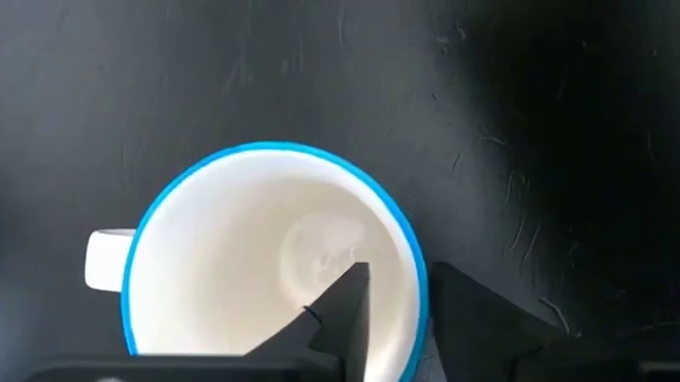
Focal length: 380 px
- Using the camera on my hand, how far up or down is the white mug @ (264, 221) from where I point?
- up by 0.3 cm
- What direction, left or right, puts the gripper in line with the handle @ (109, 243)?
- left
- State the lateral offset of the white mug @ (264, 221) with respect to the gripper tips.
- left by 4.7 cm
